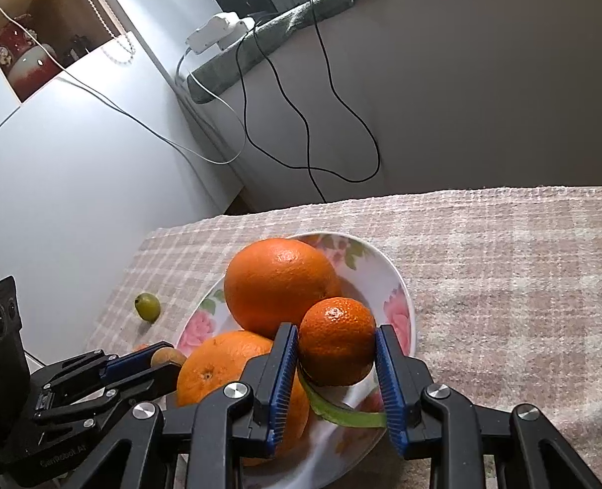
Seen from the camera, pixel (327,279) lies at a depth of 166 millimeters.
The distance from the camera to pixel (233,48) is 483 millimeters.
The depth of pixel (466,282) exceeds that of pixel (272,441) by 101 millimeters.
